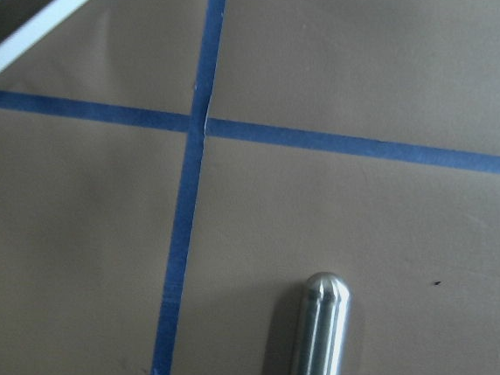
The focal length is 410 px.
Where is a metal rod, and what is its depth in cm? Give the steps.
Position in the image: (325, 302)
Edge pixels: (298, 327), (344, 334)
Span in pixels = sqrt((344 - 298)^2 + (334 - 327)^2) = 47 px
Real span: about 2.2 cm
Distance = focal length * real span / span in pixels = 410 * 2.2 / 47 = 19.2 cm
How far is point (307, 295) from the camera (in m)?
0.197
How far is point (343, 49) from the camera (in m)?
0.223
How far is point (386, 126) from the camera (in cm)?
22.0
